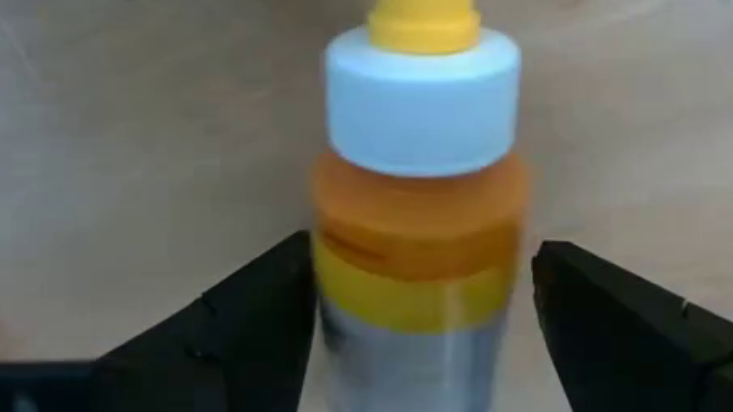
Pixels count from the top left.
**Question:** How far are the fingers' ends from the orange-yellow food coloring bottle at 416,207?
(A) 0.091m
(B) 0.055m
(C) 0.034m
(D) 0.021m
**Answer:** C

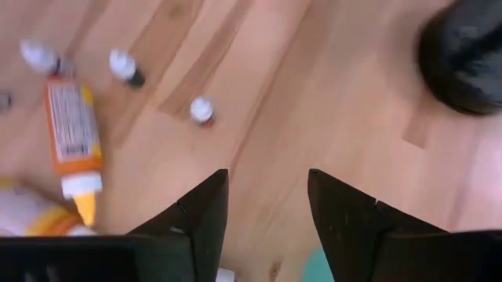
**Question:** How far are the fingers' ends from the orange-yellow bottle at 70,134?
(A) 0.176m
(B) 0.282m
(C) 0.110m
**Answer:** A

